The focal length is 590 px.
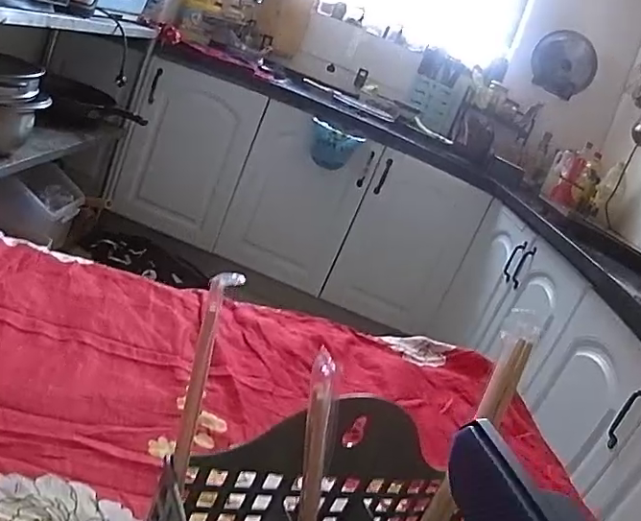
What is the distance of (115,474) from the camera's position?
0.348 metres

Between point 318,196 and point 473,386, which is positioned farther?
point 318,196

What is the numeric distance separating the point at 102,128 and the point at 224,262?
25.78 inches

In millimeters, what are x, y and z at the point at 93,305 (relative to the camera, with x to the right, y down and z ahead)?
(-212, 42, 528)

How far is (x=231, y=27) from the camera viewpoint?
218.4 cm

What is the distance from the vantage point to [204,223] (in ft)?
6.721

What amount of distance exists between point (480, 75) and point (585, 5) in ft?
2.070

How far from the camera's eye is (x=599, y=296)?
3.733 ft

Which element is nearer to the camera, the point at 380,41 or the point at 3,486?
the point at 3,486

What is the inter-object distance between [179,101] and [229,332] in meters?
1.502

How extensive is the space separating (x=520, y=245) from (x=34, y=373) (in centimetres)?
147.7

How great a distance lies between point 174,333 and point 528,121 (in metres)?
2.172

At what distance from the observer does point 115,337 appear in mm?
495

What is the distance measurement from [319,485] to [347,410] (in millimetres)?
47

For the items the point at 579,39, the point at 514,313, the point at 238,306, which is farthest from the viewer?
the point at 579,39

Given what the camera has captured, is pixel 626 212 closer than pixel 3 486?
No

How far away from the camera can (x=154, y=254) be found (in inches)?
79.88

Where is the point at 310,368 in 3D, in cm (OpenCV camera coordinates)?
(-0.9, 10.9, 59.6)

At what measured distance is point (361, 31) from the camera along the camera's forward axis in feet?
7.775

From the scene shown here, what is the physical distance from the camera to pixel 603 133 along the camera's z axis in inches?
93.57

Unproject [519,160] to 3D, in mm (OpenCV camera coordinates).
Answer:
(843, -411, 2361)

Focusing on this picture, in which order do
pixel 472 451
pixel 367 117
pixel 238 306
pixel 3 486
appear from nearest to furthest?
pixel 472 451 → pixel 3 486 → pixel 238 306 → pixel 367 117

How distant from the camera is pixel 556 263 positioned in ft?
4.571
